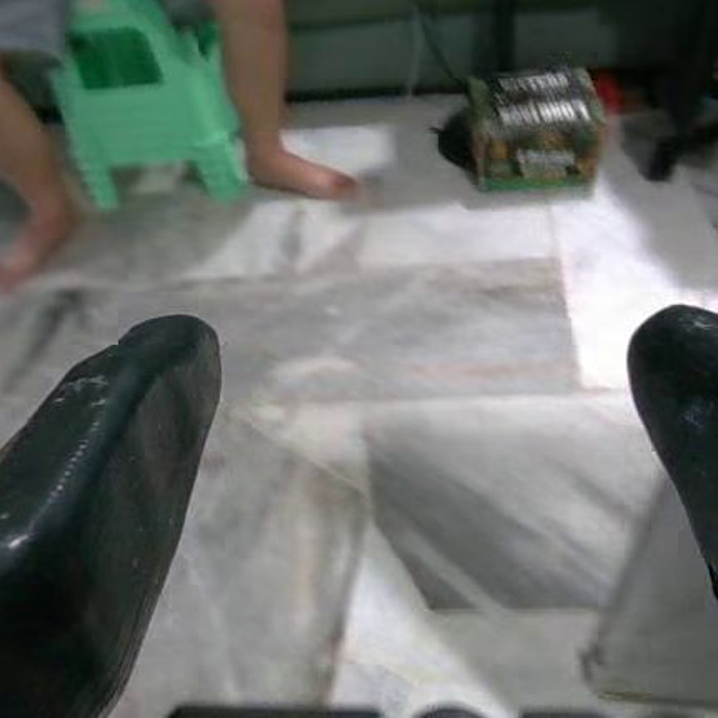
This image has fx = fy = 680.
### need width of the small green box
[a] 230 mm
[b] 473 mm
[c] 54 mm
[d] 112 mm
[a] 230 mm

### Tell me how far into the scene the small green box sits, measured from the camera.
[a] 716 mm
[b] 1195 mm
[b] 1195 mm

